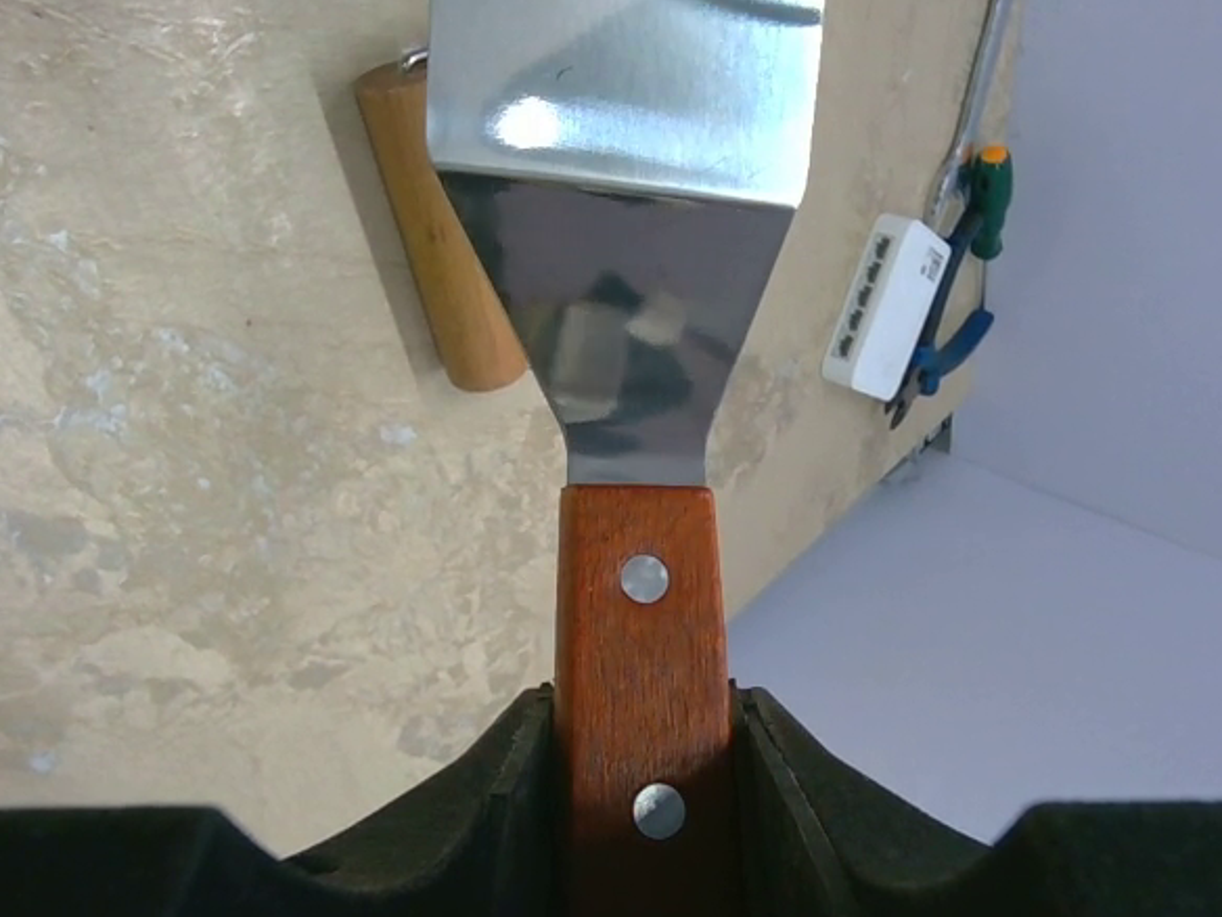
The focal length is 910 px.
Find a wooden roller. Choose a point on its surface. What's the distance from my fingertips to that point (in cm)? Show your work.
Where the fingertips would meet: at (650, 655), depth: about 14.8 cm
Wooden roller: at (463, 308), depth: about 29.8 cm
Ahead = object depth - fingertip depth = 29.8 - 14.8 = 15.0 cm
Right of the fingertips: about -6.3 cm
Down from the fingertips: about -8.7 cm
Straight-line distance = sqrt(ahead^2 + right^2 + down^2) = sqrt(15.0^2 + (-6.3)^2 + (-8.7)^2) = 18.4 cm
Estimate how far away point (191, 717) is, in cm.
30.8
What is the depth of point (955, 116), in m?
0.556
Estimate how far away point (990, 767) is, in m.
0.541
